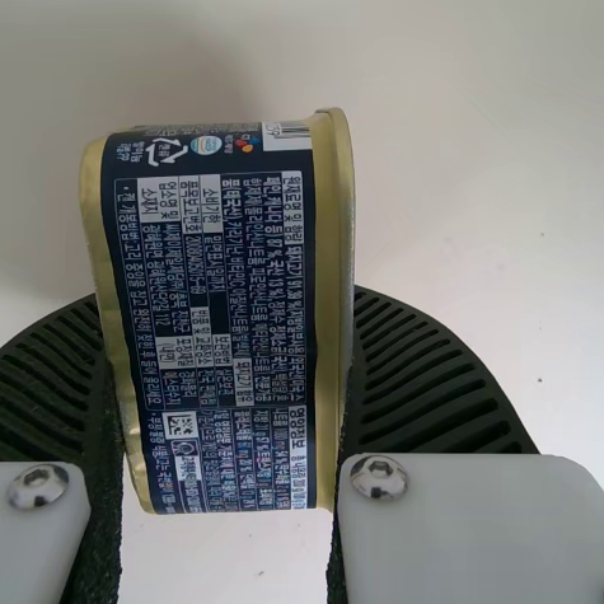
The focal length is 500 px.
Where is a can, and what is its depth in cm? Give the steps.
Pixel: (219, 223)
Edges: (101, 317), (351, 308)
Apparent size = √((351 - 101)² + (317 - 308)²) = 250 px
Actual size ≈ 4.6 cm
Distance from the camera = focal length · actual size / apparent size = 500 · 4.6 / 250 = 9.2 cm
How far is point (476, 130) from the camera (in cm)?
18.0
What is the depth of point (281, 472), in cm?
10.4
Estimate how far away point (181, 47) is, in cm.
15.3
